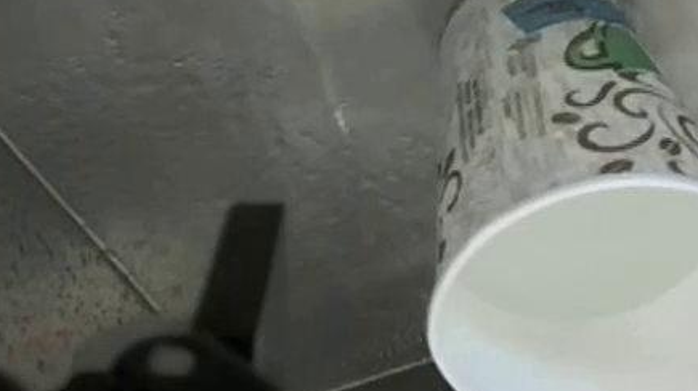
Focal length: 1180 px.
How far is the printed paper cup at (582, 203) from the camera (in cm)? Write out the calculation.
Physical size ≈ 7.7 cm
Endpoints: (428, 312), (693, 126)
Apparent size = √((693 - 428)² + (312 - 126)²) = 324 px
Distance from the camera = focal length · physical size / apparent size = 1180 · 7.7 / 324 = 28.0 cm
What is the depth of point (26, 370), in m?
0.345
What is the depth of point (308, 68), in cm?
36.7
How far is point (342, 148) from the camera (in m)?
0.387
